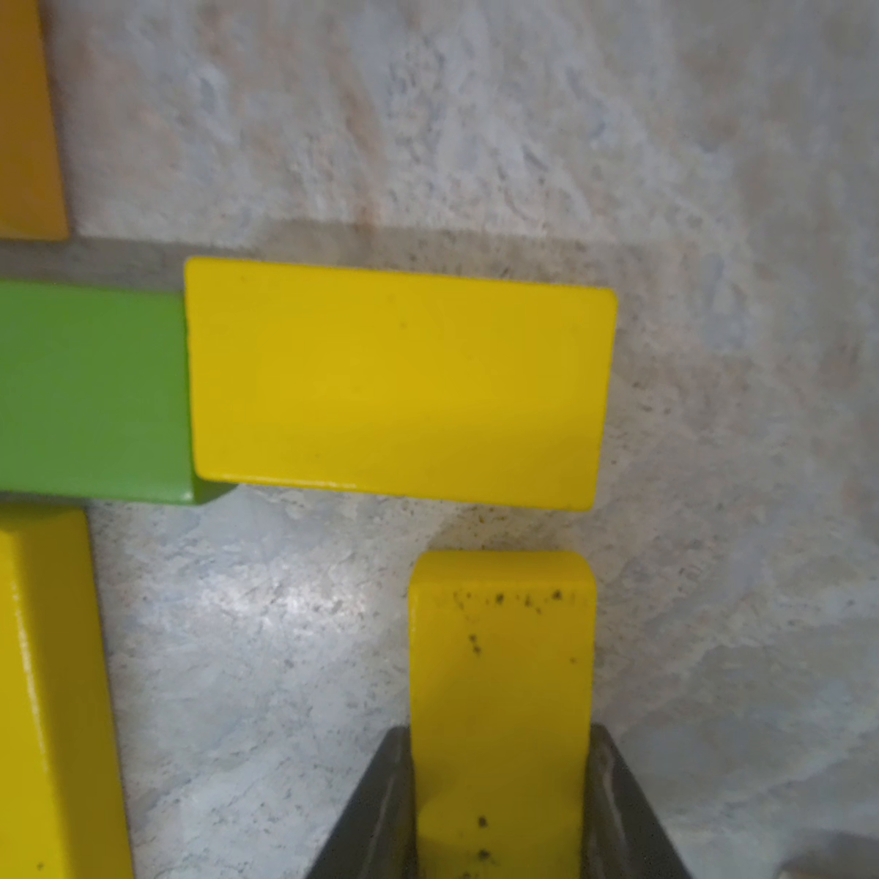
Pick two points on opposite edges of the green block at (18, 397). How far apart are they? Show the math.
True span ≈ 3.0 cm
Endpoints: (11, 490), (27, 282)
Span in pixels = sqrt((27 - 11)^2 + (490 - 282)^2) = 209 px
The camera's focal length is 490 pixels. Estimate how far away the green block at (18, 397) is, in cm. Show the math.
Distance = focal length * true span / span in pixels = 490 * 3.0 / 209 = 7.0 cm
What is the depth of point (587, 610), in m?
0.077
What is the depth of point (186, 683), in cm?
9.9
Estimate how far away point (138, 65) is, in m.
0.077
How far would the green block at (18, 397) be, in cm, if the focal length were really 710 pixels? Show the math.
Distance = focal length * true span / span in pixels = 710 * 3.0 / 209 = 10.2 cm
